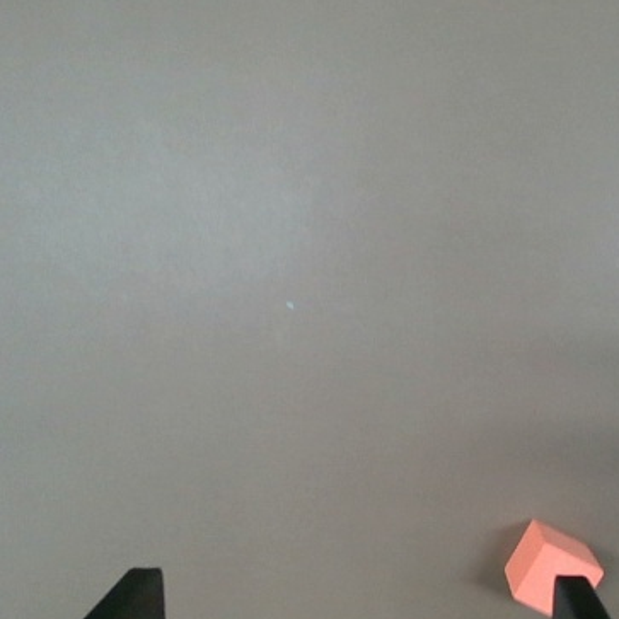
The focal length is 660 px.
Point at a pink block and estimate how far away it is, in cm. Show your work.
Pixel: (544, 555)
Edges: (535, 608), (570, 538)
Apparent size = √((570 - 535)² + (608 - 538)²) = 78 px
Real size ≈ 7.3 cm
Distance = focal length × real size / apparent size = 660 × 7.3 / 78 = 61.8 cm
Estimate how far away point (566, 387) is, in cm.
63.4
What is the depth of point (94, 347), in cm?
63.2
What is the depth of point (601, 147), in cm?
60.2
